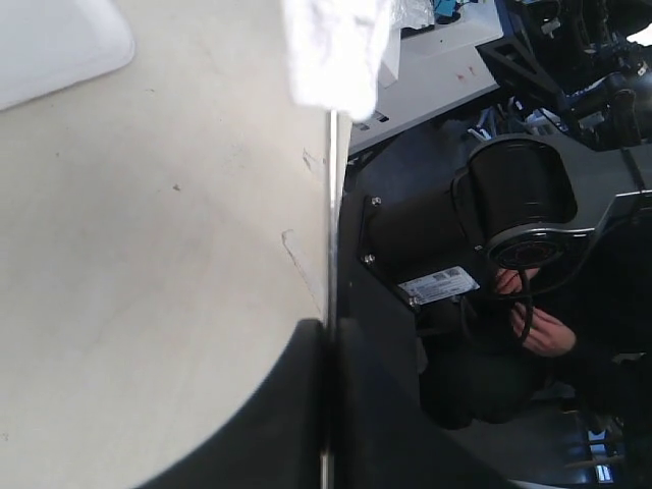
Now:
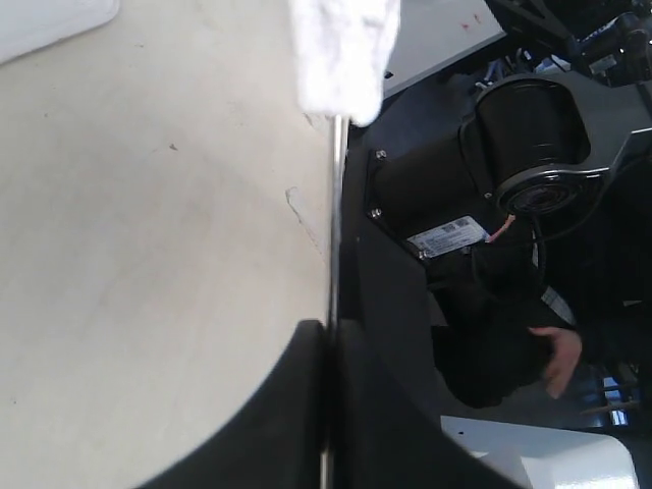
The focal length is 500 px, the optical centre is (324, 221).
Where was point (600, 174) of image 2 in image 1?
[586, 234]
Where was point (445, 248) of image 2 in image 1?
[435, 295]
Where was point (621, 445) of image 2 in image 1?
out of view
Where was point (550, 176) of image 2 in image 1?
[539, 234]
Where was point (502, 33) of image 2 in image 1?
[495, 85]
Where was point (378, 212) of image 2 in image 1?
[371, 258]
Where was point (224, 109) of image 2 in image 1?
[227, 152]
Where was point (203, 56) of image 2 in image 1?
[210, 101]
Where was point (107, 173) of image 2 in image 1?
[112, 212]
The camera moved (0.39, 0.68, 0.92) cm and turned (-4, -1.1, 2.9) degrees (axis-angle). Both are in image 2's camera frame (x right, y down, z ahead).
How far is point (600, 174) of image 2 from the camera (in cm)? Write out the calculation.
In image 1: (586, 234)
Lens distortion: small
With the camera's turn undone = (586, 234) rotated by (4, 1.1, -2.9) degrees = (598, 185)
Disparity in y = 185 - 174 = 11 px
Pixels from centre = 185 - 221 = -36 px
Depth = (focal length * move down - pixels from centre * move ahead) / disparity = (500 * 0.68 - (-36) * 0.92) / 11 = (340 - (-33.12)) / 11 = 373.12 / 11 = 33.9 cm
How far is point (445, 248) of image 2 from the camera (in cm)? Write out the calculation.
In image 1: (435, 295)
Lens distortion: small
With the camera's turn undone = (435, 295) rotated by (4, 1.1, -2.9) degrees = (447, 254)
Disparity in y = 254 - 248 = 6 px, too small to triangulate
Depth by eye: about 44.5 cm
